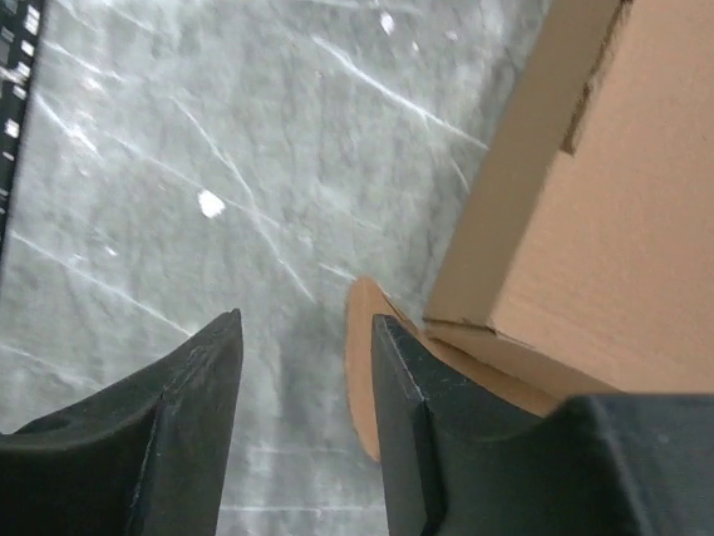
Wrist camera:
distance camera pixel (x=486, y=20)
Measure in meters.
0.239
distance camera pixel (x=138, y=279)
Measure in meters.
0.205
distance camera pixel (x=264, y=13)
Measure in meters.
0.219
distance camera pixel (x=39, y=160)
Measure in meters.
0.199
distance camera pixel (x=249, y=70)
Measure in meters.
0.217
distance camera pixel (x=147, y=54)
Measure in meters.
0.209
How much distance separates the camera from pixel (x=343, y=52) (meters)?
0.225
Between pixel (x=147, y=54) and pixel (x=138, y=279), what's the distance (meters)?
0.089
